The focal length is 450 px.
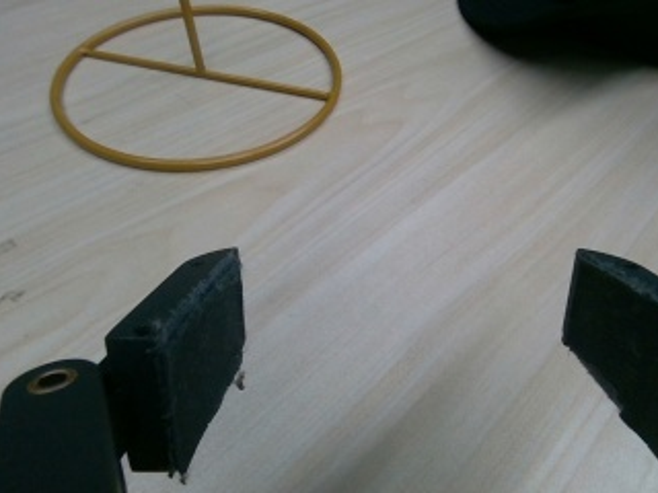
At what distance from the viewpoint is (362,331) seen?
0.556ft

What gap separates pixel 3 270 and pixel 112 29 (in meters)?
0.178

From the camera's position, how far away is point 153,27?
297mm

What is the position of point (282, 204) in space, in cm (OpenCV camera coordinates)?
(-2.1, -1.9, 20.8)

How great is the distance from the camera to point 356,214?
0.671 feet

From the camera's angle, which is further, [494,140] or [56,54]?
[56,54]

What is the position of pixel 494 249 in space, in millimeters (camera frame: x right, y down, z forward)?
(74, 1, 193)

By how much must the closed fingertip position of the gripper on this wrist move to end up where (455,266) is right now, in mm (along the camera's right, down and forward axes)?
(35, 1, 75)

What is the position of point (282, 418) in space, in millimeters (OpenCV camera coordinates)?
(-15, 58, 151)

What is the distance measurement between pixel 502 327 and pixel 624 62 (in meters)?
0.237

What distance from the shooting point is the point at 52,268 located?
0.615 ft

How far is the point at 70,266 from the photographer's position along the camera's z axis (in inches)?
7.39

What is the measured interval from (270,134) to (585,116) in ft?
0.602

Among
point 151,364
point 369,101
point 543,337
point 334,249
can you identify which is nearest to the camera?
point 151,364

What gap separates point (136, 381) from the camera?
0.223 ft

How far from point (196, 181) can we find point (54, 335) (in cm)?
8.7

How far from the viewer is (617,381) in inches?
3.10

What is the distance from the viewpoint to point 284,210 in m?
0.206

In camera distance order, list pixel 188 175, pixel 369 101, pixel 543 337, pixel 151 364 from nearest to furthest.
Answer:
pixel 151 364 → pixel 543 337 → pixel 188 175 → pixel 369 101

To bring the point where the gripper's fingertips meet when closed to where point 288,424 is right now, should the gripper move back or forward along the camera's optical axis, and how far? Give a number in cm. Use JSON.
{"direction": "forward", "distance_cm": 3.8}

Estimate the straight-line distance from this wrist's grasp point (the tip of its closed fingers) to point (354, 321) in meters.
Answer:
0.064

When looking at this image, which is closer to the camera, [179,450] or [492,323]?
[179,450]

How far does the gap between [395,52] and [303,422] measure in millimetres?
237

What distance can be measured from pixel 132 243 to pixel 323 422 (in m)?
0.110

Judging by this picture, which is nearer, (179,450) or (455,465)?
(179,450)

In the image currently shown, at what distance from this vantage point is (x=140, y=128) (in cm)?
23.9

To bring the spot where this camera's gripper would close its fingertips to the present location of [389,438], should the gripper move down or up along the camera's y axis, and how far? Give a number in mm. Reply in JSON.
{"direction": "down", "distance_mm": 56}
